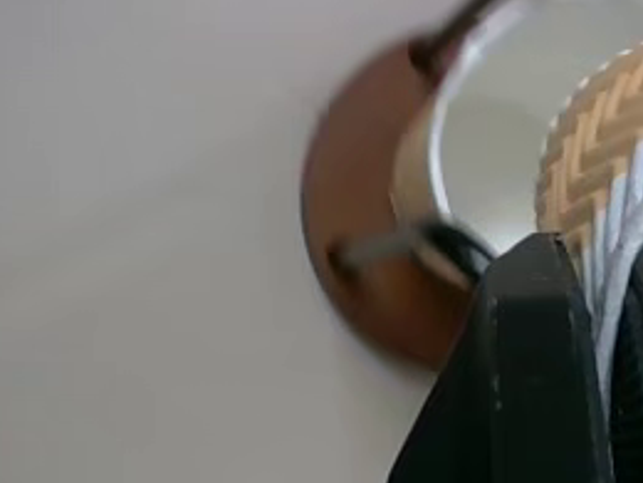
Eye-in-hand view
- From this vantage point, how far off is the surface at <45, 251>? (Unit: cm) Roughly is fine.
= 27
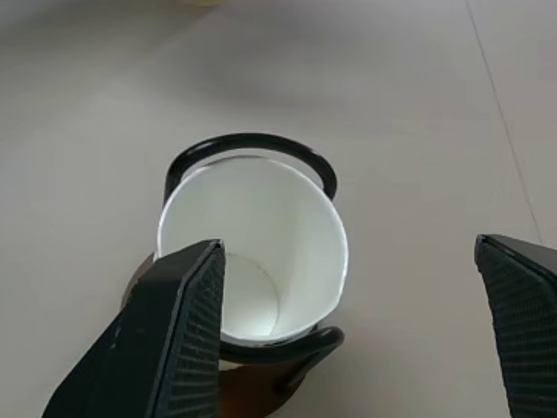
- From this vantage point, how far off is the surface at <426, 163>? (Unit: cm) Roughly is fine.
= 40
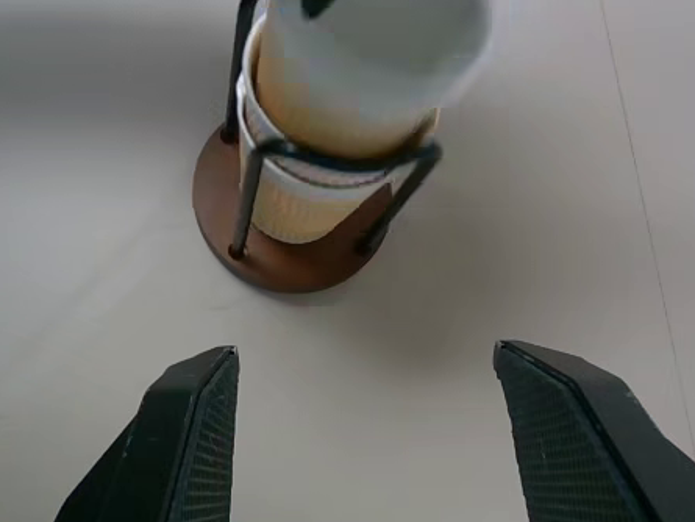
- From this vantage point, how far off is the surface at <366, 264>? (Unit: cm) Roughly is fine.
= 33
